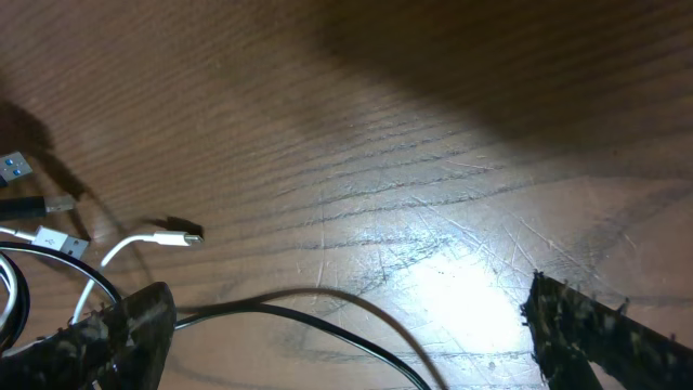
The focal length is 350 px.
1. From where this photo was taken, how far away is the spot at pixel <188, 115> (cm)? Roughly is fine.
16cm
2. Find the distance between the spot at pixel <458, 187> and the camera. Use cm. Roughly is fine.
14cm
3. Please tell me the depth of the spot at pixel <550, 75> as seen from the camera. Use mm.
121mm
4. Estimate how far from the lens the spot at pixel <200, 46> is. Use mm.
152mm
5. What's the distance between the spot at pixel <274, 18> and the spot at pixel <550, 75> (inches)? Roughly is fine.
4in
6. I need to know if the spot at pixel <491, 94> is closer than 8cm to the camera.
no
